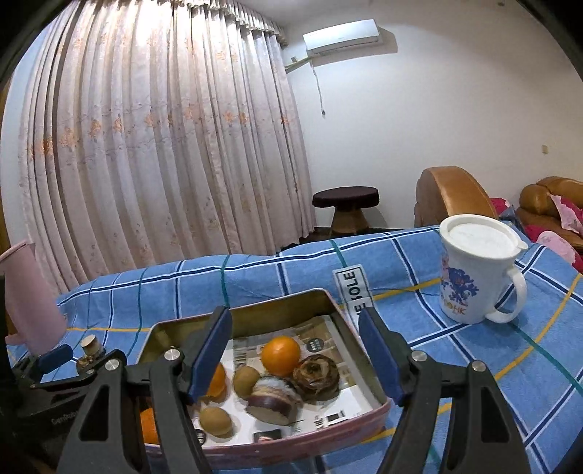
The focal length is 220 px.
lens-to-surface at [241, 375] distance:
0.5 ft
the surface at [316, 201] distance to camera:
6.2 ft
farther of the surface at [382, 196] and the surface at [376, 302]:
the surface at [382, 196]
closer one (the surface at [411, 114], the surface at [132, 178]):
the surface at [132, 178]
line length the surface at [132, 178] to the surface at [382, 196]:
7.3 ft
